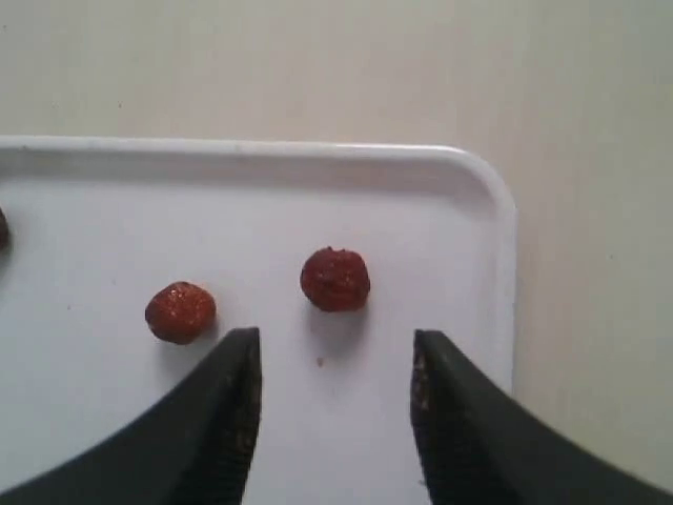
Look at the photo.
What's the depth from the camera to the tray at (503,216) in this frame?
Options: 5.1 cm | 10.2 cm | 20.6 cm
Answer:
20.6 cm
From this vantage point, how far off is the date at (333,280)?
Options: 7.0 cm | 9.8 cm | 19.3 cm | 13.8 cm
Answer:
19.3 cm
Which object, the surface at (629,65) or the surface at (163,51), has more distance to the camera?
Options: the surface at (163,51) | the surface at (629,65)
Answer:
the surface at (163,51)
